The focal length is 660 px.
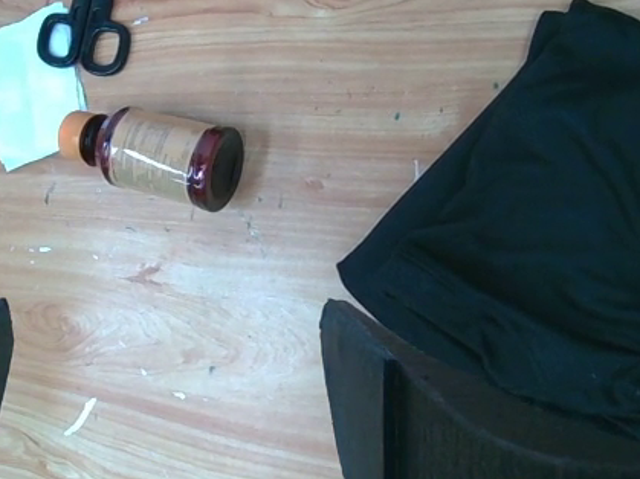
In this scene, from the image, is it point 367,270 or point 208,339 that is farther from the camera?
point 208,339

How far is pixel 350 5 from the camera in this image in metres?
0.339

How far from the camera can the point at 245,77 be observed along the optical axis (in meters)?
0.353

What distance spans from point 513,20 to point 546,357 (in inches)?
5.98

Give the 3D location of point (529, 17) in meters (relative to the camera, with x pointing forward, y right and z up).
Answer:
(0.319, 0.093, 0.101)

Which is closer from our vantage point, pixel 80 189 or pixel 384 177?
pixel 384 177

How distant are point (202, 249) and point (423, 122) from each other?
0.134 metres

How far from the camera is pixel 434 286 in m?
0.296

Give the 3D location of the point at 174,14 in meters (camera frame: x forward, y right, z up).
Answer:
(0.363, -0.082, 0.128)

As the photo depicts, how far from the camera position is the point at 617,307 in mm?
281

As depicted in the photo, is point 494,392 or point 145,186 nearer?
point 494,392

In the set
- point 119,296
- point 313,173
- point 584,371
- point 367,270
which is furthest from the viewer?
point 119,296

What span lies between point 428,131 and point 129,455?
0.247 metres

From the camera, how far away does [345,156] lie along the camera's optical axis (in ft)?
1.119

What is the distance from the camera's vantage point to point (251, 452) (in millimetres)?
357

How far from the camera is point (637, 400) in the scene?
0.888 feet

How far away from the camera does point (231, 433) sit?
0.359m

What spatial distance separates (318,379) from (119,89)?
20.0 centimetres

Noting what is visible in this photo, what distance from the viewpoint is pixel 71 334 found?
385 mm

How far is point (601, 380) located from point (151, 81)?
26.5 cm

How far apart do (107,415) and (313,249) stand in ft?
0.533

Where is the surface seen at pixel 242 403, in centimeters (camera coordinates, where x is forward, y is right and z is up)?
(35.8, -4.3, -8.9)

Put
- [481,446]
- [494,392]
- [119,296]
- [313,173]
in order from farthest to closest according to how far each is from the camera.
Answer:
1. [119,296]
2. [313,173]
3. [494,392]
4. [481,446]
